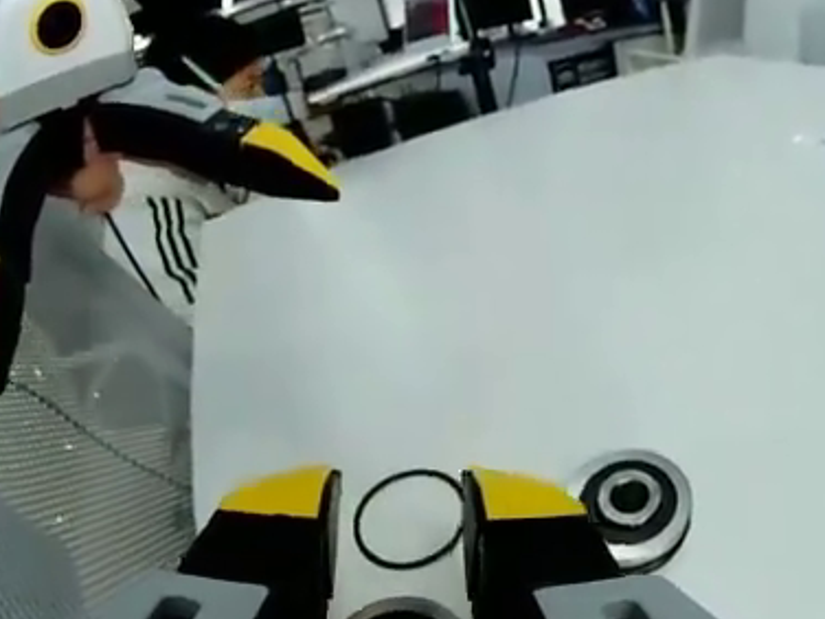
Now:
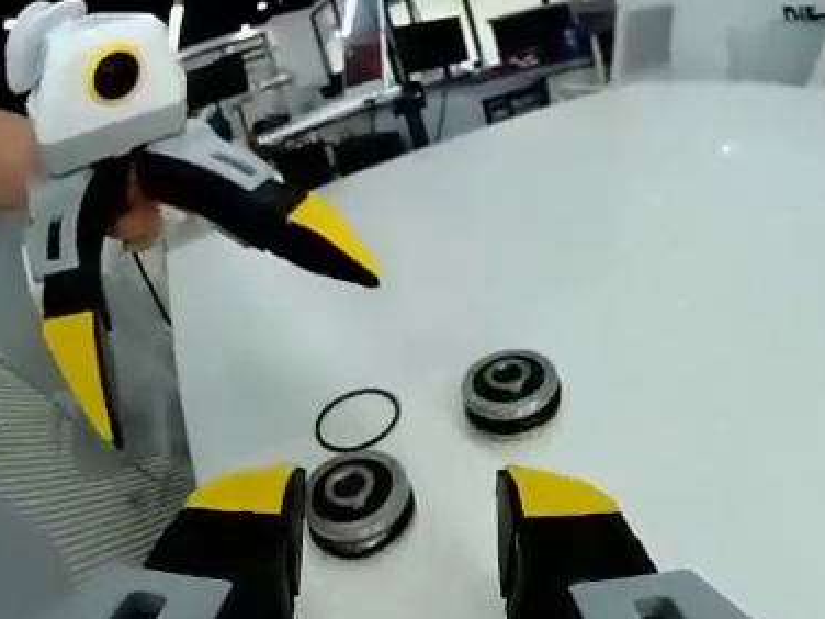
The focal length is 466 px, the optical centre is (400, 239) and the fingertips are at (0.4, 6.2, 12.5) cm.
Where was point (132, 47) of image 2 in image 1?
out of view
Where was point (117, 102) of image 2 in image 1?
[61, 51]
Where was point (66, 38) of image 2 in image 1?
out of view
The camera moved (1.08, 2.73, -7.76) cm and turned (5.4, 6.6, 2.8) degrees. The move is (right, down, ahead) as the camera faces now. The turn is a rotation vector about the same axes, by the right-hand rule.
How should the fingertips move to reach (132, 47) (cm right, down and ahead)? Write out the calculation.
In image 1: out of view, so can't triangulate
Estimated depth ≈ 17.2 cm
Right of the camera ≈ -12.1 cm
Down from the camera ≈ -8.7 cm
Offset = (right, down, depth) - fingertips = (-12.1, -8.7, 17.2) - (0.4, 6.2, 12.5) = (-12.5, -14.9, 4.7) cm
If I closed now, would that point be between the fingertips? no
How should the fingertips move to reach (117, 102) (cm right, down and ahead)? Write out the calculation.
In image 1: (61, 51)
Lens distortion: too large to triangulate
Estimated depth ≈ 17.5 cm
Right of the camera ≈ -12.8 cm
Down from the camera ≈ -6.2 cm
Offset = (right, down, depth) - fingertips = (-12.8, -6.2, 17.5) - (0.4, 6.2, 12.5) = (-13.2, -12.4, 5.0) cm
If I closed now, would that point be between the fingertips? no
